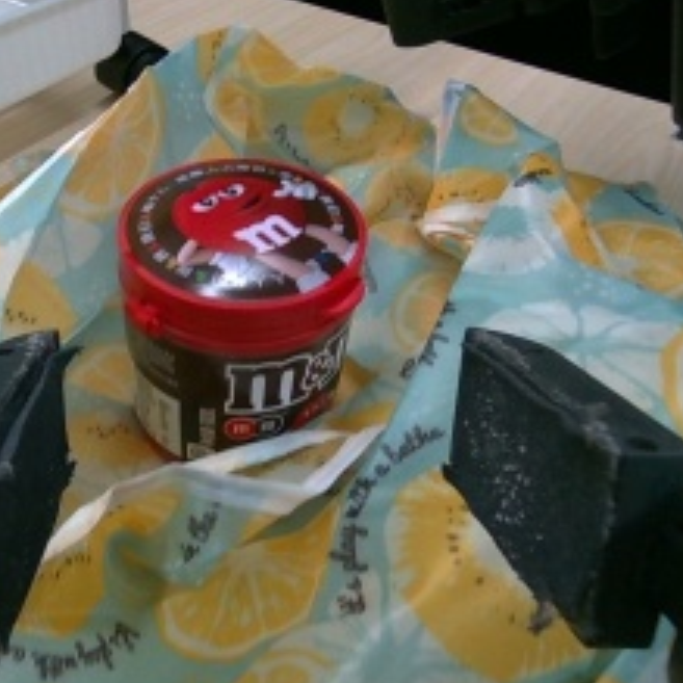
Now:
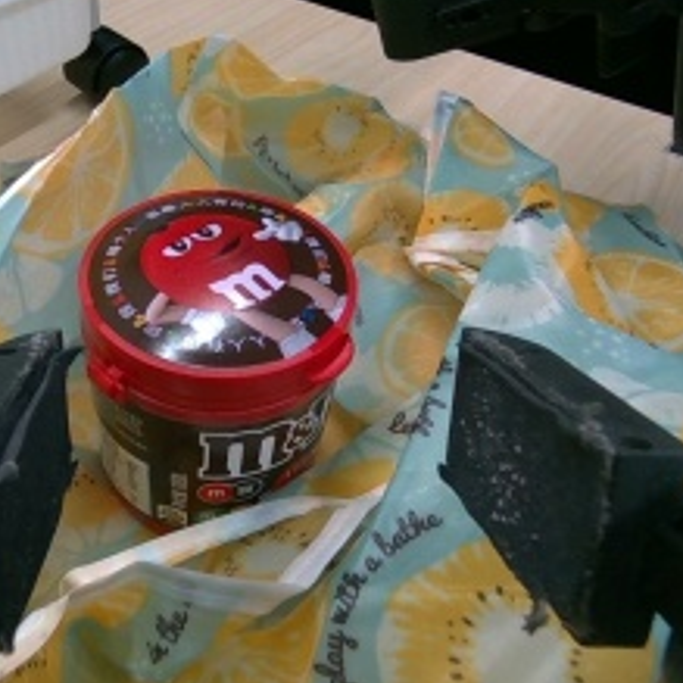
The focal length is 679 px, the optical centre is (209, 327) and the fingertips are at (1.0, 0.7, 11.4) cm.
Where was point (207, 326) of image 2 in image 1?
[232, 266]
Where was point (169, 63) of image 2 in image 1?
[196, 49]
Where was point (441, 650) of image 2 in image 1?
[441, 530]
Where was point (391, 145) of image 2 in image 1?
[403, 131]
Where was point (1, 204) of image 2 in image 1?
[50, 163]
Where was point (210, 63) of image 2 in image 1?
[232, 52]
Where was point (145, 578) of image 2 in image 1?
[178, 481]
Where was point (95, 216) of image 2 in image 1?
[129, 184]
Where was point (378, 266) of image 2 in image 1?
[391, 239]
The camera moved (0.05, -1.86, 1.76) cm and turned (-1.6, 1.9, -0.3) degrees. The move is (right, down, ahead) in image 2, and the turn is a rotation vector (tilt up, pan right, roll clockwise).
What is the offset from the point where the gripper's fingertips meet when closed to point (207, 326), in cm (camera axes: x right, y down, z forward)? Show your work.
Same point in image 1: (232, 266)
Lens distortion: small
Corrected for the turn = (232, 266) rotated by (1.6, -1.9, 0.3) degrees = (210, 247)
Shift in y = 247 - 326 = -79 px
Pixels from centre = 247 - 327 = -80 px
Depth = (focal length * move down - pixels from centre * move ahead) / shift = (679 * (-1.86) - (-80) * 1.76) / (-79) = (-1262.94 - (-140.8)) / (-79) = -1122.14 / (-79) = 14.2 cm
Right of the camera = (x - centre x) * depth / focal length = (207 - 209) * 14.2 / 679 = 0.0 cm
Down from the camera = (y - centre y) * depth / focal length = (326 - 327) * 14.2 / 679 = 0.0 cm
Offset = (right, down, depth) - fingertips = (0.0, 0.0, 14.2) - (1.0, 0.7, 11.4) = (-1.0, -0.7, 2.8) cm
Between the fingers? no
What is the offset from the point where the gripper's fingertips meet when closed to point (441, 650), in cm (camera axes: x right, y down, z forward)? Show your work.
Same point in image 1: (441, 530)
Lens distortion: small
Corrected for the turn = (441, 530) rotated by (1.6, -1.9, 0.3) degrees = (413, 509)
Shift in y = 509 - 650 = -141 px
Pixels from centre = 509 - 327 = 182 px
Depth = (focal length * move down - pixels from centre * move ahead) / shift = (679 * (-1.86) - 182 * 1.76) / (-141) = (-1262.94 - 320.32) / (-141) = -1583.26 / (-141) = 11.2 cm
Right of the camera = (x - centre x) * depth / focal length = (441 - 209) * 11.2 / 679 = 3.8 cm
Down from the camera = (y - centre y) * depth / focal length = (650 - 327) * 11.2 / 679 = 5.3 cm
Offset = (right, down, depth) - fingertips = (3.8, 5.3, 11.2) - (1.0, 0.7, 11.4) = (2.8, 4.6, -0.2) cm
Between the fingers? no
